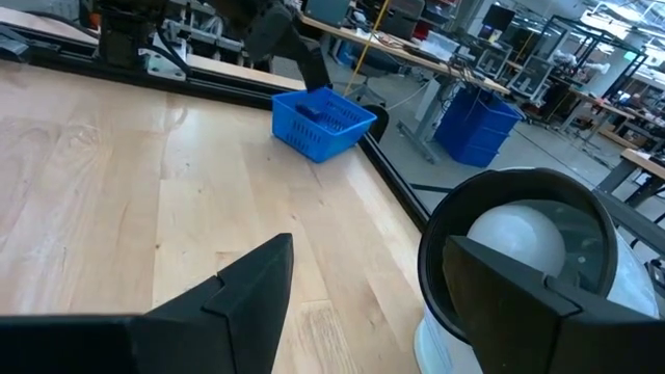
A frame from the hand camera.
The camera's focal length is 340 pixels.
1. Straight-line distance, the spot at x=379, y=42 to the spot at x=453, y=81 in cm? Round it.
100 cm
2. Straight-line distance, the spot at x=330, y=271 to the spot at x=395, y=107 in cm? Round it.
354 cm
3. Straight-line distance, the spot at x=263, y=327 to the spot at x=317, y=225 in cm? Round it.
29 cm
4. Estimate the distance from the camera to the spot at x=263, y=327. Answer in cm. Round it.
8 cm
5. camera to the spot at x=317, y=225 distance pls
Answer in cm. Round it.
37 cm
